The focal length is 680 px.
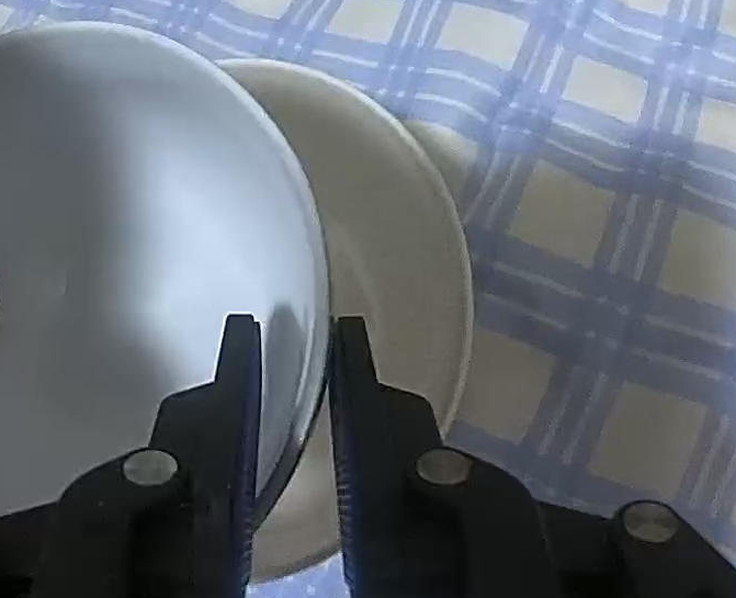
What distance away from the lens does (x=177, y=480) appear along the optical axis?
8.0 centimetres

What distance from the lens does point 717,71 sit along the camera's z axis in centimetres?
21.1

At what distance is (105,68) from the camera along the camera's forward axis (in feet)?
0.410

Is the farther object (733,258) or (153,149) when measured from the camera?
(733,258)

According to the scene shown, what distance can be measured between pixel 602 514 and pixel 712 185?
107mm

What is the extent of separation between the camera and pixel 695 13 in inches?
8.57

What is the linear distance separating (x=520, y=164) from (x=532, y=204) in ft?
0.049

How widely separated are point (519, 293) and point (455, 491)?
129 mm

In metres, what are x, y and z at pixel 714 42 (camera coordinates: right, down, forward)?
(0.131, -0.087, 0.214)

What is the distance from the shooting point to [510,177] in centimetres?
21.3

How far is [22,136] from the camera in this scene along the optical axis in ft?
0.443

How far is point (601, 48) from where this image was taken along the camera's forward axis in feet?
0.725

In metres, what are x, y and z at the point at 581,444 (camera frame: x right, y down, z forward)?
(0.062, 0.044, 0.188)

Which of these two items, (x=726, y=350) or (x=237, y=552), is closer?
(x=237, y=552)

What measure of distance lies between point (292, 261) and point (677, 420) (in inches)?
4.86

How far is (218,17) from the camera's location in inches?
10.07

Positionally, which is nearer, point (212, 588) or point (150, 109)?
point (212, 588)

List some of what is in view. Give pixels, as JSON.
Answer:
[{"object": "cream bowl", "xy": [393, 226]}]
